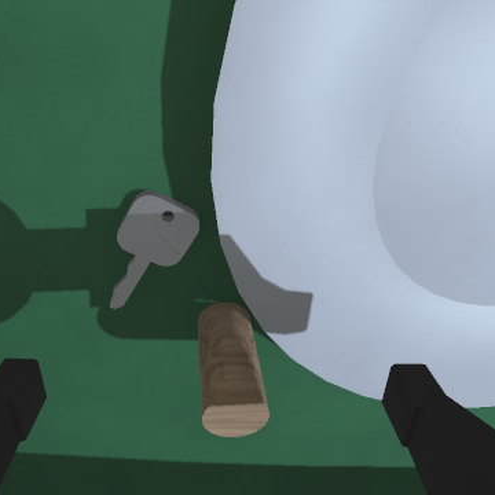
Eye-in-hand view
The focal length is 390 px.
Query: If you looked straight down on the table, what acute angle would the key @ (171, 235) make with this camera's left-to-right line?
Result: 56 degrees
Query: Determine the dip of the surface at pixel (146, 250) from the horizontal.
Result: 2 degrees
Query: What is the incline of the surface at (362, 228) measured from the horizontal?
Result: 19 degrees
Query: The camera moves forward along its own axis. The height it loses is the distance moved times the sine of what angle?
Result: 56 degrees
